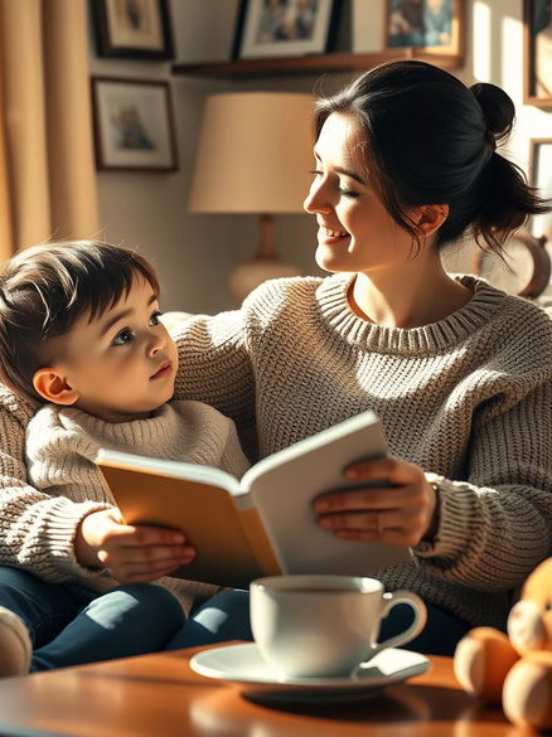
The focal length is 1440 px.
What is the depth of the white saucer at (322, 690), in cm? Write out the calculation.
Edges: (188, 663), (426, 671)
True span: about 19.5 cm
Apparent span = sqrt((426 - 188)^2 + (671 - 663)^2) = 238 px
Depth = focal length * true span / apparent span = 1440 * 19.5 / 238 = 118.0 cm
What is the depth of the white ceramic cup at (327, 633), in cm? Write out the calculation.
Edges: (250, 622), (426, 622)
True span: about 14.3 cm
Apparent span = 426 - 250 = 176 px
Depth = focal length * true span / apparent span = 1440 * 14.3 / 176 = 117.0 cm
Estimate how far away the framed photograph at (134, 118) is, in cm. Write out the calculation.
Edges: (134, 78), (134, 171)
True span: about 27.2 cm
Apparent span = 171 - 78 = 93 px
Depth = focal length * true span / apparent span = 1440 * 27.2 / 93 = 421.2 cm
